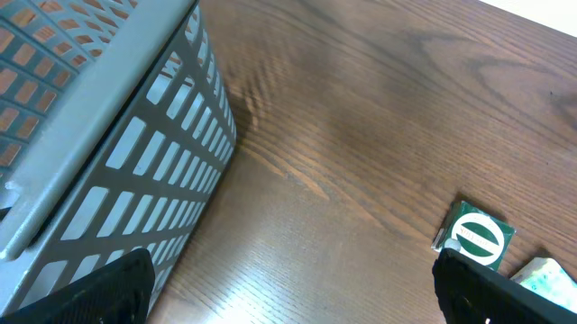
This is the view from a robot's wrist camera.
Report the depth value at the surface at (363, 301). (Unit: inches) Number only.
13.2
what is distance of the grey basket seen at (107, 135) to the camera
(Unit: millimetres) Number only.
109
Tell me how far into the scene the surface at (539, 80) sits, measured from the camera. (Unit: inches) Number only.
14.9
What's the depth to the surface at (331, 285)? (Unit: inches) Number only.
13.4
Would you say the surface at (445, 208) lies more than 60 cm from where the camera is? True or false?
false
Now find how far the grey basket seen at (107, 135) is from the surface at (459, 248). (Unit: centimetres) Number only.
34.4
